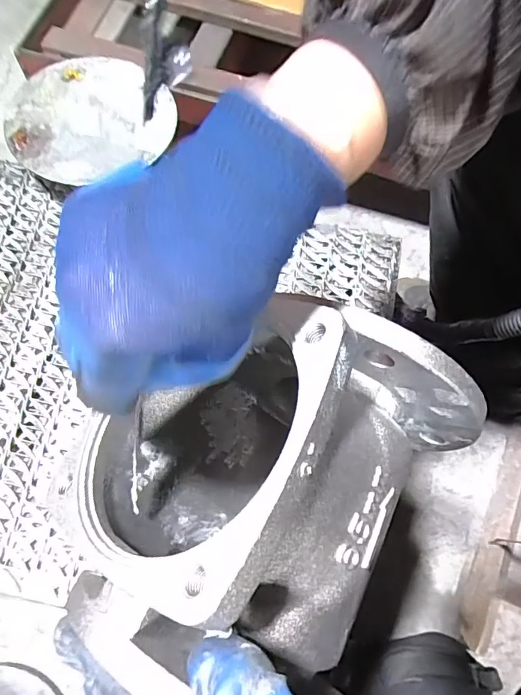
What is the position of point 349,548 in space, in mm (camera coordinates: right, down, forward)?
(45, 101, 226)

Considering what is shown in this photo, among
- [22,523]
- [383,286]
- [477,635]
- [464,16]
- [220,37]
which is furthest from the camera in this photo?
[220,37]

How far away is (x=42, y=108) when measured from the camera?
453mm

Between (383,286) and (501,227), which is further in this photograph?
(383,286)

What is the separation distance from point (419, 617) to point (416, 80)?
0.557m

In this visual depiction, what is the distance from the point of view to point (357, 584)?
0.770 ft

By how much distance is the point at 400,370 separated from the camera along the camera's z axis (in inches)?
9.58

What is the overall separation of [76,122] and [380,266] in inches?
13.14

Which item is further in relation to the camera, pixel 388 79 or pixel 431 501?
pixel 431 501

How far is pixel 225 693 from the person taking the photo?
15.8cm

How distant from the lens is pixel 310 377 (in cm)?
19.7

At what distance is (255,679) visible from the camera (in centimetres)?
15.9

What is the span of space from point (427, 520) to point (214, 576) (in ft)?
1.548

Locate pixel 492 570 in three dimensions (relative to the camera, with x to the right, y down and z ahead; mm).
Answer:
(266, 256, 516)

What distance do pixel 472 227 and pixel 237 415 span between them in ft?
0.854

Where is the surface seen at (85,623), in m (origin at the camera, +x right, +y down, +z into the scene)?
(-0.078, 0.124, 0.200)

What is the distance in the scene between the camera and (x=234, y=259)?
16.7 centimetres

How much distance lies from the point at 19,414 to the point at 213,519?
20.7 centimetres

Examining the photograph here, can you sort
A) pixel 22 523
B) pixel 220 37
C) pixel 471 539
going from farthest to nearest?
pixel 220 37 > pixel 471 539 > pixel 22 523

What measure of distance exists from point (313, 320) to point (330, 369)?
0.031 metres

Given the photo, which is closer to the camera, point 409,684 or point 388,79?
point 388,79

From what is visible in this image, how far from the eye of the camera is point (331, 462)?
0.668 feet

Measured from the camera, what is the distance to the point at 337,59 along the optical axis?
0.176 m
